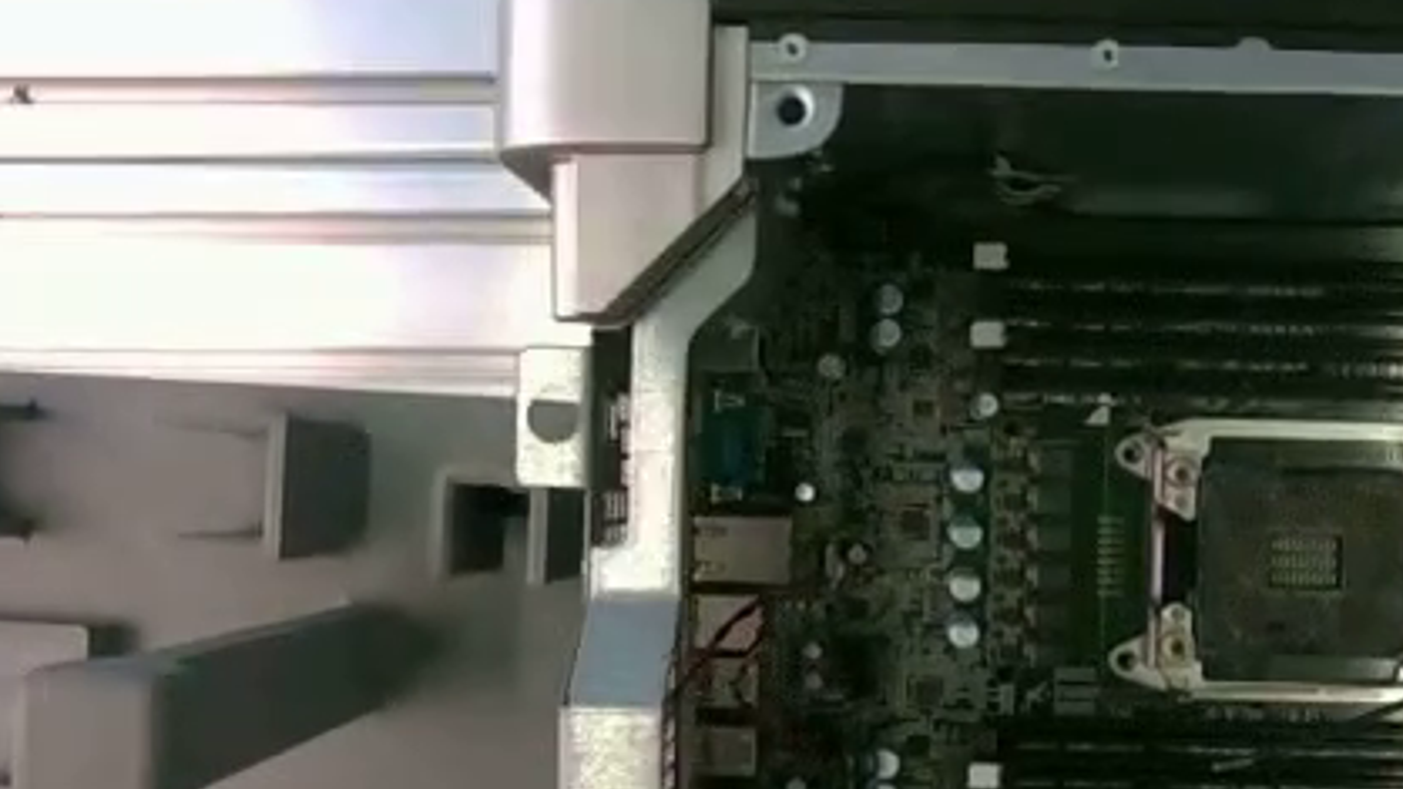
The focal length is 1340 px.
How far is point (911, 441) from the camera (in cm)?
36.3
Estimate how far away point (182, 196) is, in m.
0.386
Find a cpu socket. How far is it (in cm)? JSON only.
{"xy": [1314, 569], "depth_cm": 35.8}
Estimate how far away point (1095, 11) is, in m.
0.210
